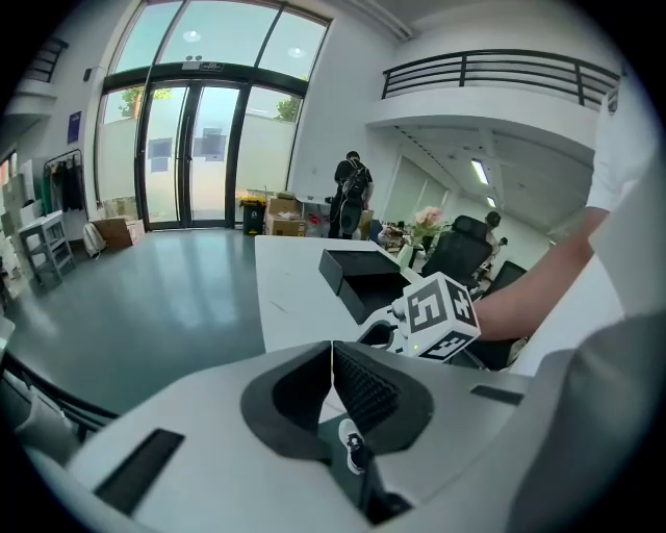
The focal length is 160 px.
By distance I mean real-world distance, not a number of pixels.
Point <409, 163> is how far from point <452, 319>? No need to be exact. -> 457 cm.
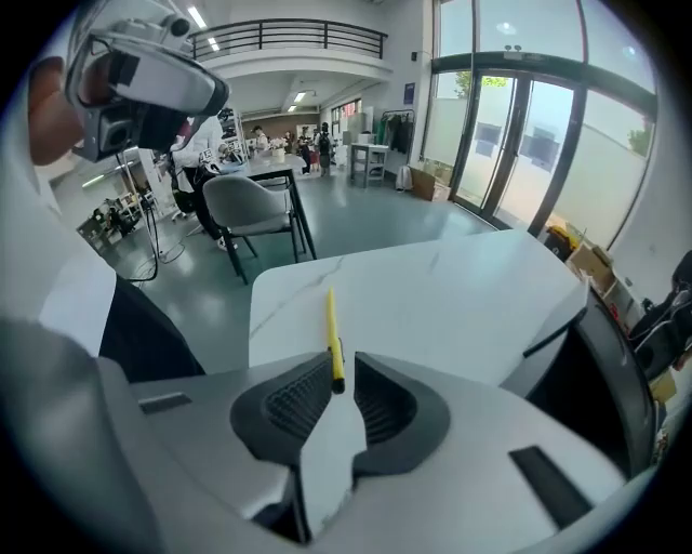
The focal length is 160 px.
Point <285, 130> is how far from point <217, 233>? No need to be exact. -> 474 cm.
